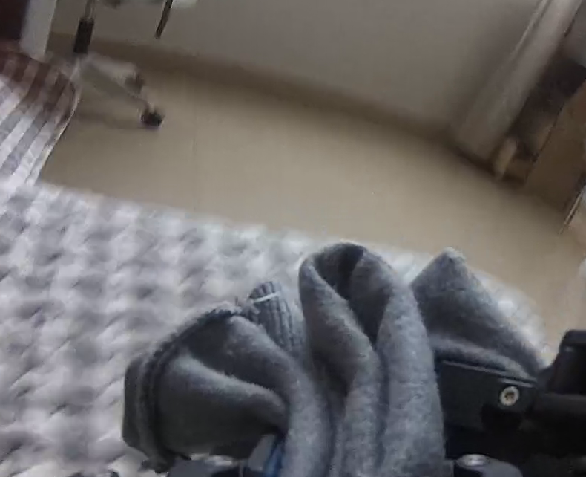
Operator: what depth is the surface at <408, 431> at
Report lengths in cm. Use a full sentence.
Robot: In this image, the depth of the surface at <408, 431> is roughly 10.6cm.
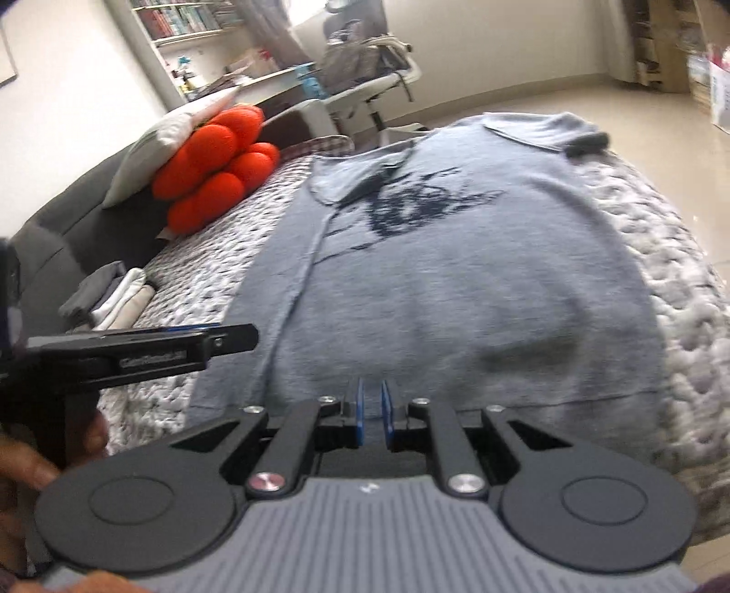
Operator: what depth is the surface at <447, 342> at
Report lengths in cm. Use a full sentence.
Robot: In this image, the depth of the surface at <447, 342> is roughly 19.0cm.
